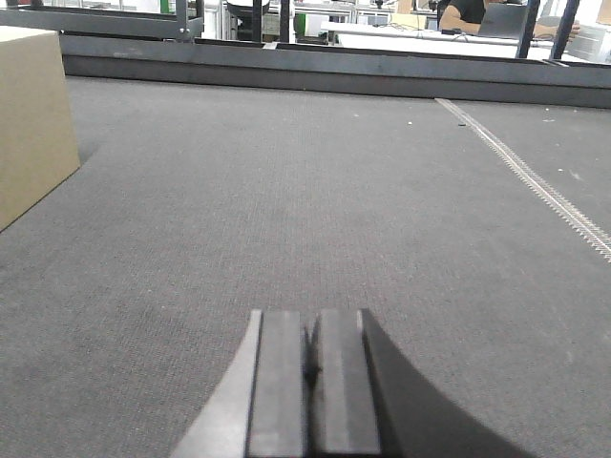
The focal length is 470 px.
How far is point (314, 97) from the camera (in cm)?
92.6
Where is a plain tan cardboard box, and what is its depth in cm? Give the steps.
Location: (39, 153)
Edge pixels: (40, 31), (40, 199)
Size in the image = 199 - 31 = 168 px
Real size ≈ 16.1 cm
Distance = focal length * real size / size in the image = 470 * 16.1 / 168 = 45.0 cm
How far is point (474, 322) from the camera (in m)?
0.343
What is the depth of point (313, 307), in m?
0.348
